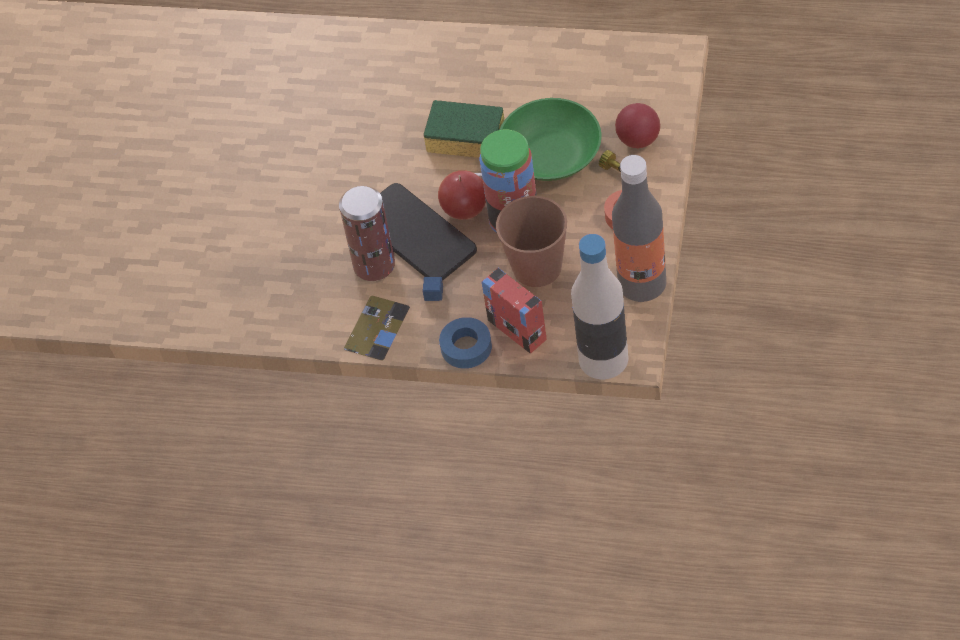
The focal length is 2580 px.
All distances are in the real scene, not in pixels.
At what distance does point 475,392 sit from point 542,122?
97.7 cm

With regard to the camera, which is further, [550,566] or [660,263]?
[550,566]

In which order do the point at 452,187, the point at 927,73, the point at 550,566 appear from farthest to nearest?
the point at 927,73 > the point at 550,566 > the point at 452,187

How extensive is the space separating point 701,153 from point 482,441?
0.683 m

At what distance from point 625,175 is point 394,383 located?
52.31 inches

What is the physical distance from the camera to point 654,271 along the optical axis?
10.229ft

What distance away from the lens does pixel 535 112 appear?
3.323 metres

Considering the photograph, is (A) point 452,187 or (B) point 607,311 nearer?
(B) point 607,311

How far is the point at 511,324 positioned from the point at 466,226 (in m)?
0.193

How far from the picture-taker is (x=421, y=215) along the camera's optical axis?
326.0 cm

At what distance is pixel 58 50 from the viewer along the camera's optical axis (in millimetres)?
3493

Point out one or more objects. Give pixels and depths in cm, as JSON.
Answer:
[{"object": "sponge", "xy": [460, 127], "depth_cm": 330.1}, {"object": "jar", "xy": [505, 171], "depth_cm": 312.5}]

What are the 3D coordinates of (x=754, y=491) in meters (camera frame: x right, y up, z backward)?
(0.432, -0.270, -4.066)

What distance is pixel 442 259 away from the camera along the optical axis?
3.217m

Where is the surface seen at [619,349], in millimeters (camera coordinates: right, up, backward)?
(166, -35, -3064)

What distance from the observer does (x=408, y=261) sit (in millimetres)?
3223

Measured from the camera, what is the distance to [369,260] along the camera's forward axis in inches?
125.08

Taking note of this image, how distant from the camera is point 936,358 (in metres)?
4.177
